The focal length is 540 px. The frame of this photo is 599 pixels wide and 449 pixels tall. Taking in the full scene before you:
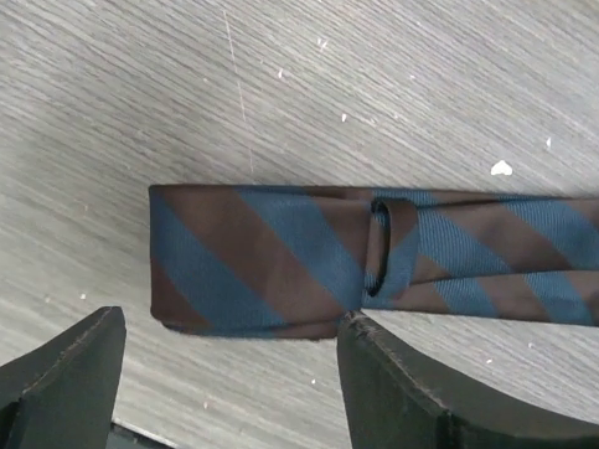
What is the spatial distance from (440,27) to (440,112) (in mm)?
37

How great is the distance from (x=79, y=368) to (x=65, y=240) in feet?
0.432

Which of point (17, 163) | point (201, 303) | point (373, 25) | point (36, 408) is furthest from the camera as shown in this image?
point (373, 25)

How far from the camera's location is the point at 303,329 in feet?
0.683

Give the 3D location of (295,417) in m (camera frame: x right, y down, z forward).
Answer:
(-0.002, 0.094, 0.258)

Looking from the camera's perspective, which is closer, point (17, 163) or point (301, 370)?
point (17, 163)

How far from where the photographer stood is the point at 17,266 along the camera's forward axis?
0.712 ft

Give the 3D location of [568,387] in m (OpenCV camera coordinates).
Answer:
(0.142, 0.087, 0.296)

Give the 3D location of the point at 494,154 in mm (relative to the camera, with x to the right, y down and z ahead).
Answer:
(91, -33, 269)

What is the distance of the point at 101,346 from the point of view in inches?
4.75

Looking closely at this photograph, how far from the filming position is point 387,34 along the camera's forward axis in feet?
0.817

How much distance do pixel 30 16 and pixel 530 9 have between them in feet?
0.726

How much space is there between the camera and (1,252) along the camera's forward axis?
215 mm

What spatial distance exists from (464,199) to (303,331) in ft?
0.355

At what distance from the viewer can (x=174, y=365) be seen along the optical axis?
0.785 feet

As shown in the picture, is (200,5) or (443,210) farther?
(443,210)

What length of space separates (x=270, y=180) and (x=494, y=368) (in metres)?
0.152

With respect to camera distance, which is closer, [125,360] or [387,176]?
[125,360]

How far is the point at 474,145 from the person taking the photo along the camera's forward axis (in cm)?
26.6

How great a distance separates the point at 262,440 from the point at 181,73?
0.571 feet

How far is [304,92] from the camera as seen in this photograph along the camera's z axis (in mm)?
242

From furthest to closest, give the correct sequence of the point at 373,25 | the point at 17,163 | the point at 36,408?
the point at 373,25 → the point at 17,163 → the point at 36,408

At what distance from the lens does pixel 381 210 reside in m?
0.244
